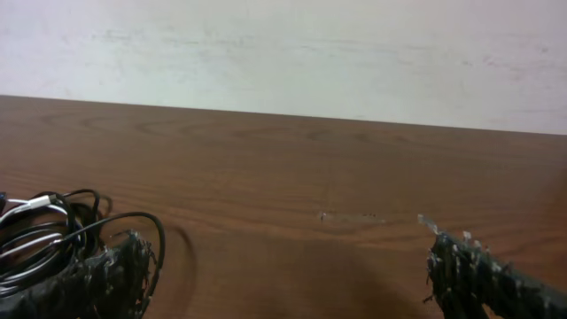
Query: Which is the more faraway one, pixel x=487, y=224 or pixel x=363, y=159?
Result: pixel x=363, y=159
Query: Depth of pixel x=376, y=198 from the viewer? Give it in meters.
Result: 0.389
Query: Can you see whether pixel x=162, y=93 or pixel x=327, y=40 is farther from the camera?
Result: pixel x=162, y=93
Query: Checking: how far is pixel x=290, y=106 from my camera right now? Give it in meters.
Result: 0.607
Query: what depth is pixel x=47, y=242 at
Give it in meters.
Result: 0.300
Query: How far do you reckon pixel x=162, y=93 is from pixel x=47, y=242? Give it in meters.
Result: 0.397
